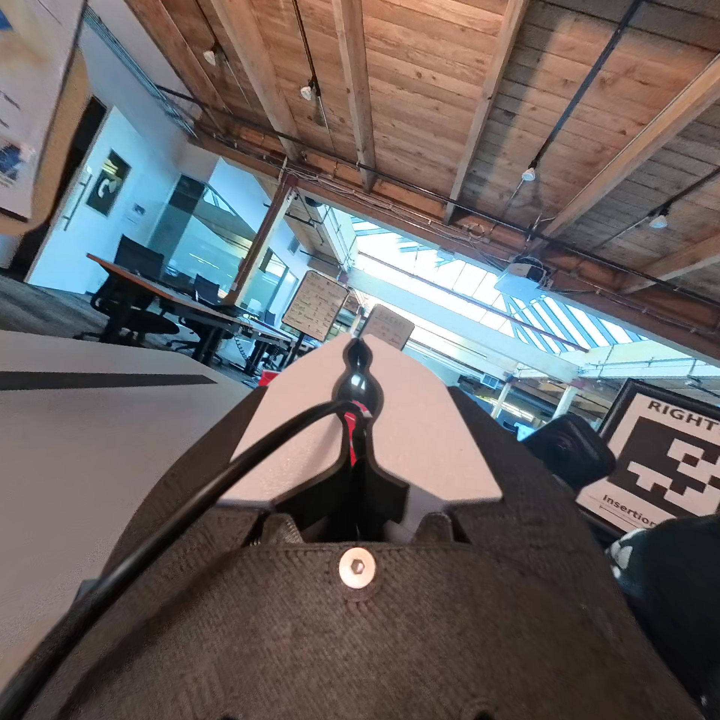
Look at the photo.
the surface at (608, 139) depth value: 2.5 metres
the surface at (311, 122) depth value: 4.0 metres
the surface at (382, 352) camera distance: 0.1 metres
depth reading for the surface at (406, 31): 2.4 metres
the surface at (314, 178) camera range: 4.5 metres
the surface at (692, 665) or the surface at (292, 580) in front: the surface at (292, 580)
